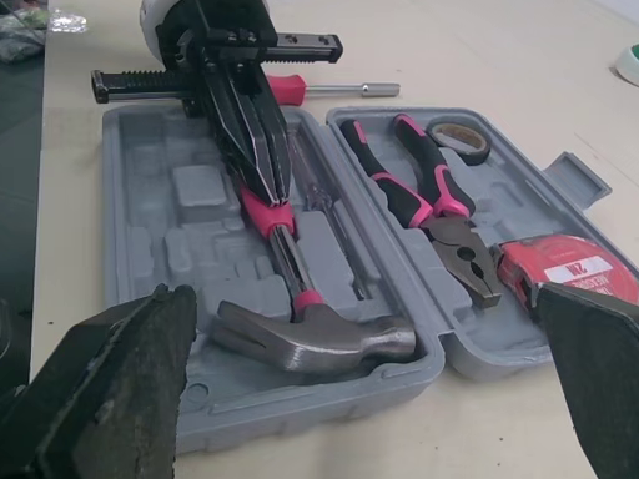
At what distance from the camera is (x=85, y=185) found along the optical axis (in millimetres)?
246

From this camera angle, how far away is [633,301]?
223 millimetres

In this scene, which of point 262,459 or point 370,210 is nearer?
point 262,459

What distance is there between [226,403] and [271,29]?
0.567ft

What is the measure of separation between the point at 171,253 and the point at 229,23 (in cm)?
10.9

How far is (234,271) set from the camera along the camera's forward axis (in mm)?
213

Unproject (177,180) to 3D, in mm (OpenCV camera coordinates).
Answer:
(-68, -29, 239)

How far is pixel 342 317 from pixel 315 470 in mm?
58

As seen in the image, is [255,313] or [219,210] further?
[219,210]

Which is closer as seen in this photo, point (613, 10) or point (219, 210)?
point (219, 210)

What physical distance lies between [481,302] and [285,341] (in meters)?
0.097

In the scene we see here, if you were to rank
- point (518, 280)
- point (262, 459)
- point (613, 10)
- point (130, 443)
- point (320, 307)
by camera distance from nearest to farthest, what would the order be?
point (130, 443) < point (262, 459) < point (320, 307) < point (518, 280) < point (613, 10)

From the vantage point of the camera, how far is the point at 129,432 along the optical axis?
6.5 centimetres

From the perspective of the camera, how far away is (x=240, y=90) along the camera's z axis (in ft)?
0.797

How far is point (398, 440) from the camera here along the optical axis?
0.580 feet

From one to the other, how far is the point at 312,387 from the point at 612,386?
111 millimetres

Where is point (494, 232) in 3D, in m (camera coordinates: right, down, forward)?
(0.094, -0.004, 0.260)

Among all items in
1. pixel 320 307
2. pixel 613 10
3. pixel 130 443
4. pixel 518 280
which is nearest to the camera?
pixel 130 443

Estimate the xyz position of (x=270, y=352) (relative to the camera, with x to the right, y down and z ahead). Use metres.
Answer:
(-0.018, 0.040, 0.175)

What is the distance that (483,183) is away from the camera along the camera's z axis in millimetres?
300

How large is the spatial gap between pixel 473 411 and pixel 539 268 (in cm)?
8.0

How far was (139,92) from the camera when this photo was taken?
243 millimetres

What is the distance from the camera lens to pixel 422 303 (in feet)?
0.680
